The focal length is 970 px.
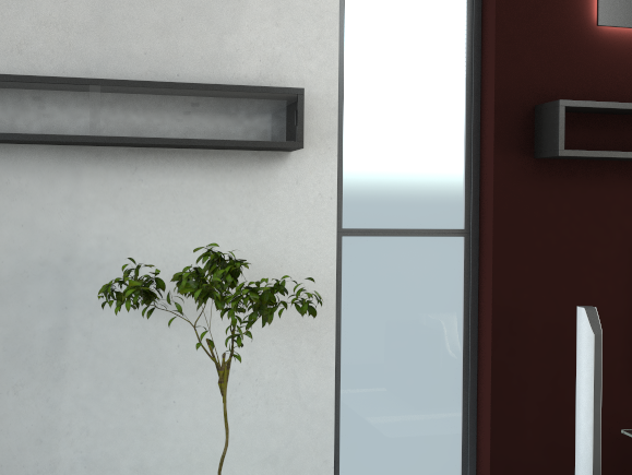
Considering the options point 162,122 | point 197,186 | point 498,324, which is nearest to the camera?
point 162,122

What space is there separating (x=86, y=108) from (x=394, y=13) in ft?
6.09

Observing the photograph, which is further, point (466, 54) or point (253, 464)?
point (466, 54)

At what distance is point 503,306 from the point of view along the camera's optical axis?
17.7ft

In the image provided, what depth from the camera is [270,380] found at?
5124mm

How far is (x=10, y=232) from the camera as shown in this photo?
190 inches

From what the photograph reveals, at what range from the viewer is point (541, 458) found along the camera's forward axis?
5483 millimetres

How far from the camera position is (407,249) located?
549 centimetres

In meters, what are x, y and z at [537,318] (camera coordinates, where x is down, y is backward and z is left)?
(0.46, -5.45, -1.26)

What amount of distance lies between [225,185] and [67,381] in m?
1.25

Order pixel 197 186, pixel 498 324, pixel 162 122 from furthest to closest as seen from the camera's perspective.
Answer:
pixel 498 324
pixel 197 186
pixel 162 122

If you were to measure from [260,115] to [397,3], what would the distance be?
123 cm

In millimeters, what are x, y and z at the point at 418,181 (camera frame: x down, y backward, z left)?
(-318, -5491, -586)

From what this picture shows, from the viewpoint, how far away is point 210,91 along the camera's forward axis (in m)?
4.70

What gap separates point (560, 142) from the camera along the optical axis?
5.12 metres

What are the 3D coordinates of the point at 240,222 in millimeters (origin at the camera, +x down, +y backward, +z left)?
(-80, -5062, 389)

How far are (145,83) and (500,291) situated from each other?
2244 mm

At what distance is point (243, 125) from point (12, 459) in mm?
1984

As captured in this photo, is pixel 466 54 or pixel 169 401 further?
pixel 466 54

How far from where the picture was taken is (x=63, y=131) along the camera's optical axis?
4569mm

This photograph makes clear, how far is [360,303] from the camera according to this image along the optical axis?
17.9 ft

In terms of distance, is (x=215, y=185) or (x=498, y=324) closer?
(x=215, y=185)

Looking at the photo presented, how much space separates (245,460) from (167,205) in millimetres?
1382
